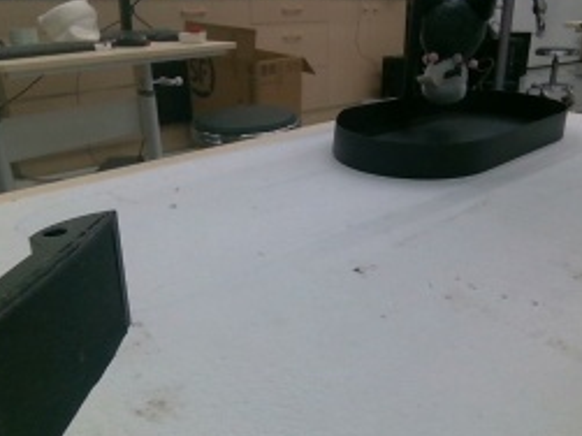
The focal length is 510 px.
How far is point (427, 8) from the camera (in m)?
0.523
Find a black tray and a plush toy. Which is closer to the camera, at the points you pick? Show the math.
Black tray: pixel (439, 149), depth: about 40.0 cm
Plush toy: pixel (460, 5), depth: about 50.9 cm
Comparison: 40.0 < 50.9
Answer: black tray
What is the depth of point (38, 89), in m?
1.966
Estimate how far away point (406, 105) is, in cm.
57.1
